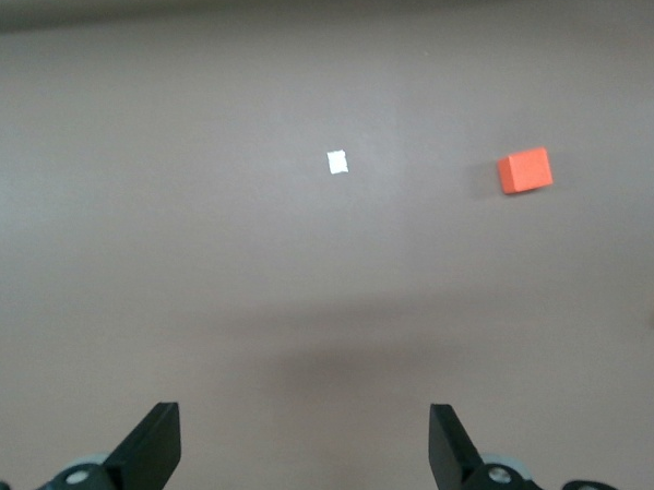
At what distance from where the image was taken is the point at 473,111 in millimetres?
597

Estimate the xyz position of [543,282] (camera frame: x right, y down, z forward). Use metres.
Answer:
(0.315, 0.054, 0.607)

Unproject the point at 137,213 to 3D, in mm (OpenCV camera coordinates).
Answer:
(-284, -47, 637)

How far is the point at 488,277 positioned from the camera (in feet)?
2.01

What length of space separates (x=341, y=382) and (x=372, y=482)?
0.551 feet

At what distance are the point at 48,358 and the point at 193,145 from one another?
1.331 ft

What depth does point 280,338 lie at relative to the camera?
637mm

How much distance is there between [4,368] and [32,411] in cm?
8.1

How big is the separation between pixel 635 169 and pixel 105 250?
78.4 centimetres

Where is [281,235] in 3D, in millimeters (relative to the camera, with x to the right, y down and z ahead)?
(-67, -14, 626)

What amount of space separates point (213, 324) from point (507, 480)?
1.924 feet

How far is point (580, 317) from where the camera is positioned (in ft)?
1.99

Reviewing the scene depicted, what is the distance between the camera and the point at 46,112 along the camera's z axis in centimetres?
63.5

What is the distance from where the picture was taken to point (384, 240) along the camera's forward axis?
2.025 feet

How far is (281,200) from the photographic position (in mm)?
622

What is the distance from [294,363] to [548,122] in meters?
0.51

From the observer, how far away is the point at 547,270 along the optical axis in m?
0.61

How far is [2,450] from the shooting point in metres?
0.68

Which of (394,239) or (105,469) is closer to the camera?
(105,469)

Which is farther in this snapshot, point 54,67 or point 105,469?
point 54,67

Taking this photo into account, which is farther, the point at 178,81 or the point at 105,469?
the point at 178,81
